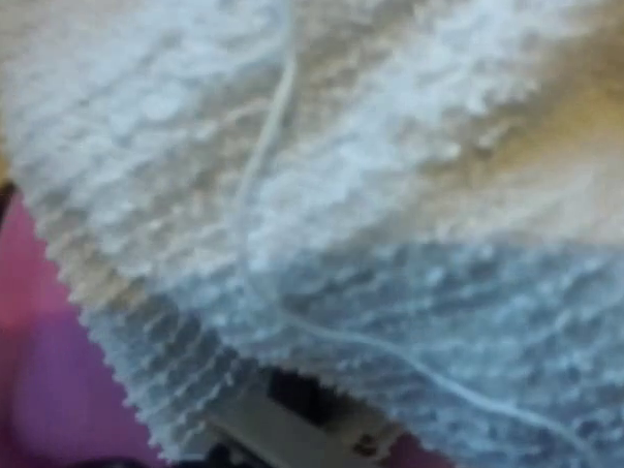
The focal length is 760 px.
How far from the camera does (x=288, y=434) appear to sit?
4.26 inches

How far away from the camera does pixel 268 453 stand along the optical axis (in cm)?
10.6

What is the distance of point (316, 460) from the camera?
10.1 cm

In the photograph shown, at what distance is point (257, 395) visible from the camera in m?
0.119
